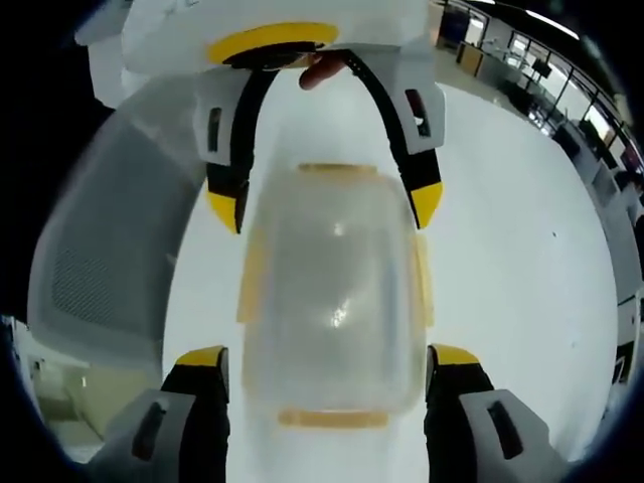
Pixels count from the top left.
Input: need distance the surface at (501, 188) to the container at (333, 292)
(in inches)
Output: Approx. 12.3in.
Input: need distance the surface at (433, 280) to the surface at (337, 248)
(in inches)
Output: Approx. 4.1in.
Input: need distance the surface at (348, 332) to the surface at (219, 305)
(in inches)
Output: Approx. 5.0in.
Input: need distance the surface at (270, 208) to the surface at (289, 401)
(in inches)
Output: Approx. 7.9in.
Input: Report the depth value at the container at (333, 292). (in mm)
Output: Approx. 193mm.
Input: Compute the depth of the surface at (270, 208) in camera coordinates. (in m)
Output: Approx. 0.230m.
